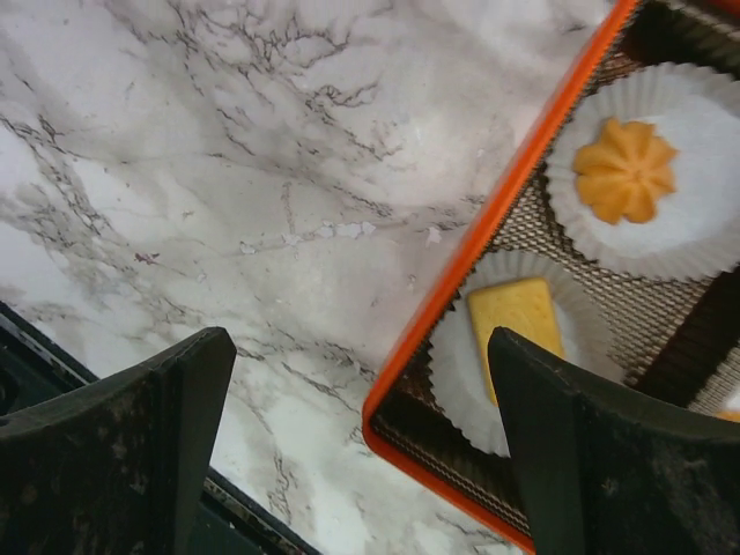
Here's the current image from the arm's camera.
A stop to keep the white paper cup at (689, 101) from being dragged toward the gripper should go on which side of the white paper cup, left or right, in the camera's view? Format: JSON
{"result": "left"}

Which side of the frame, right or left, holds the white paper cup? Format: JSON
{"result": "right"}

